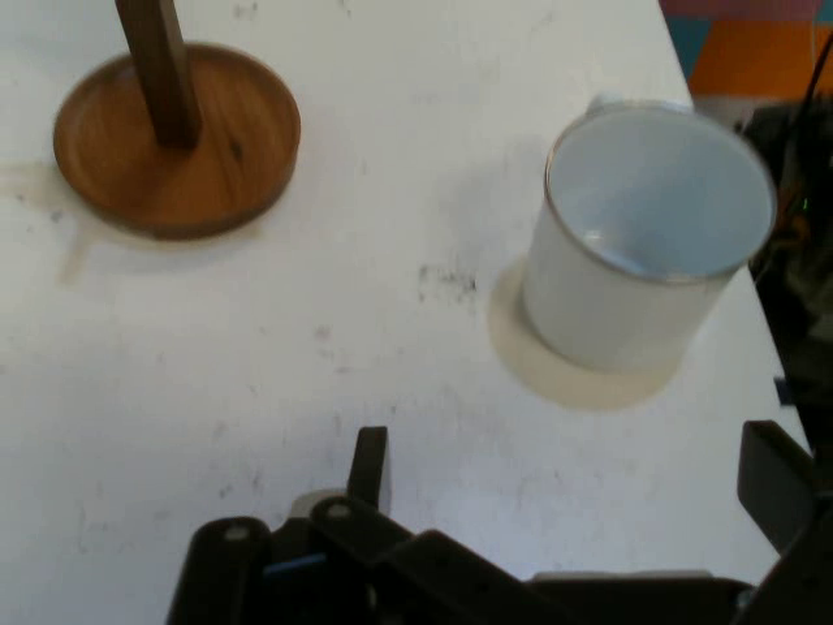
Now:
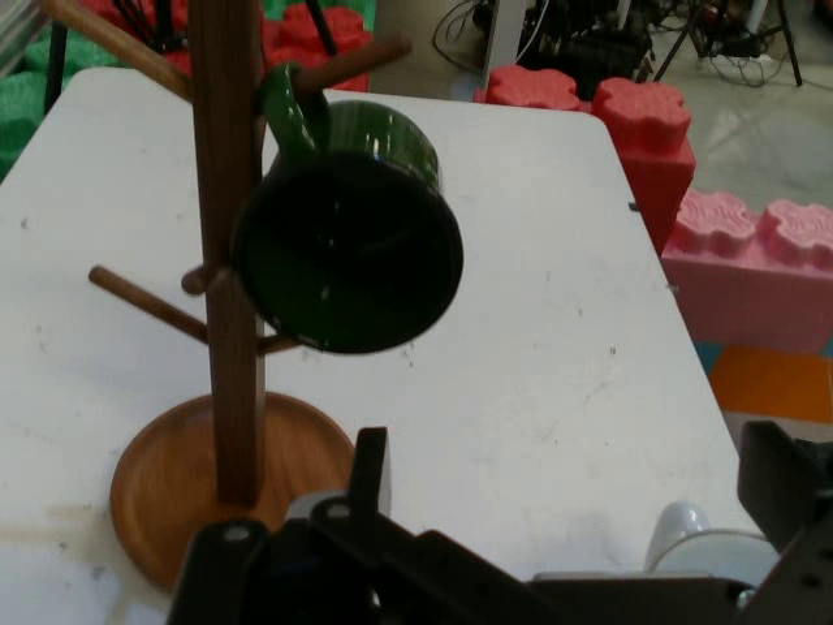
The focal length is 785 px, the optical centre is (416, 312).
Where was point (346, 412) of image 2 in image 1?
[284, 65]
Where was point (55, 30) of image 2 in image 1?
out of view
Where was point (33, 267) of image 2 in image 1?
out of view
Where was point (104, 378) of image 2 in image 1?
[38, 49]
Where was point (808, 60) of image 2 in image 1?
out of view
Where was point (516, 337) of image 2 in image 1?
out of view
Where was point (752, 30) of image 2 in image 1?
out of view
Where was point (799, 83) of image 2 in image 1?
out of view
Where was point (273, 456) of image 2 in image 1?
[211, 105]
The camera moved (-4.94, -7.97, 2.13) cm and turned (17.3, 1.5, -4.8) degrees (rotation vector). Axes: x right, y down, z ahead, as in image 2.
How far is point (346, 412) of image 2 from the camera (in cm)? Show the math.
Match in image 1: (284, 65)
Lens distortion: small
Without the rotation = (284, 65) rotated by (-17.3, -1.5, 4.8) degrees = (280, 299)
Shift in y = 299 - 412 = -113 px
Pixels from centre = 299 - 312 = -13 px
Depth = (focal length * move down - pixels from centre * move ahead) / shift = (785 * (-7.97) - (-13) * 2.13) / (-113) = (-6256.45 - (-27.69)) / (-113) = -6228.76 / (-113) = 55.1 cm
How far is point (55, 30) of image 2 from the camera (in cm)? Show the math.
Match in image 1: out of view, so can't triangulate
Depth: about 86.4 cm
